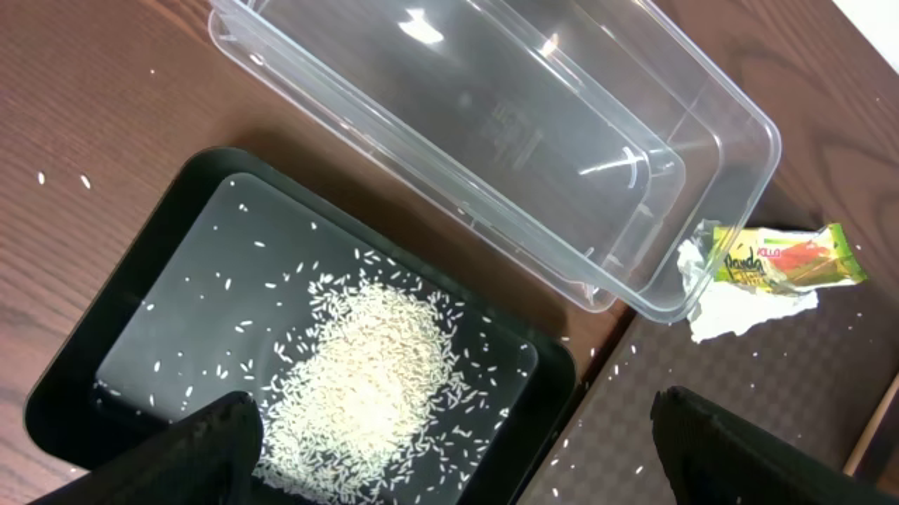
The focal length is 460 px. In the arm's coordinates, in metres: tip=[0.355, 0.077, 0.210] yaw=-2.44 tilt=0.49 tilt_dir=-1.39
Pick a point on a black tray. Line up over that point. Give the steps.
Black tray: at (232, 204)
Spot straight below the gripper: (367, 293)
Error right in the picture ≈ -0.081 m
Error up in the picture ≈ 0.056 m
Picture right, in the arm's axes = (cos(yaw), sin(yaw)) = (cos(-2.44), sin(-2.44)) = (-0.764, -0.645)
Picture up, in the arm's axes = (-sin(yaw), cos(yaw)) = (0.645, -0.764)
Move = error right × picture right + error up × picture up = -0.081 × (-0.764, -0.645) + 0.056 × (0.645, -0.764) = (0.098, 0.009) m
Target = tip + move = (0.355, 0.077) + (0.098, 0.009) = (0.453, 0.086) m
Length of the move = √(0.098² + 0.009²) = 0.098 m
Lined up before moving (within 0.02 m)? 0.098 ≥ 0.02, so no
